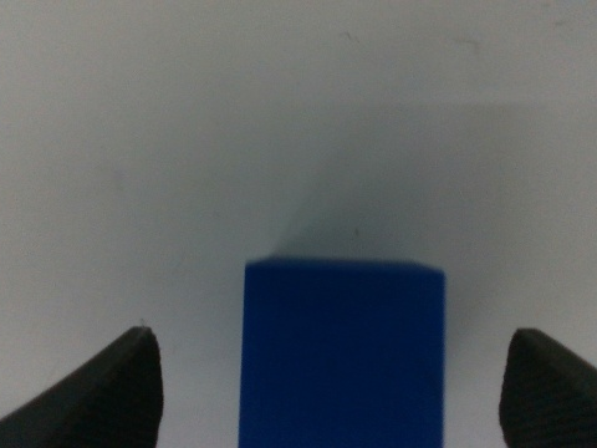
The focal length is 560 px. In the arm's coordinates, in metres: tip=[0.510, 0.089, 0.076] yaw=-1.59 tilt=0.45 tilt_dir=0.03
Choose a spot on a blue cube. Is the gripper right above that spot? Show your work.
Blue cube: pixel (345, 352)
Spot straight below the gripper: (325, 368)
Gap right in the image ≈ 0.004 m
Gap up in the image ≈ 0.004 m
Image right, in the arm's axes = (cos(yaw), sin(yaw)) = (cos(-1.59), sin(-1.59)) = (-0.019, -1.000)
Image up, in the arm's axes = (-sin(yaw), cos(yaw)) = (1.000, -0.019)
Move = gap right * image right + gap up * image up = 0.004 * (-0.019, -1.000) + 0.004 * (1.000, -0.019) = (0.004, -0.004) m
Target = tip + move = (0.510, 0.089) + (0.004, -0.004) = (0.514, 0.085) m
Length of the move = sqrt(0.004^2 + (-0.004)^2) = 0.006 m
Lined up (within 0.02 m)? 0.006 < 0.02, so yes
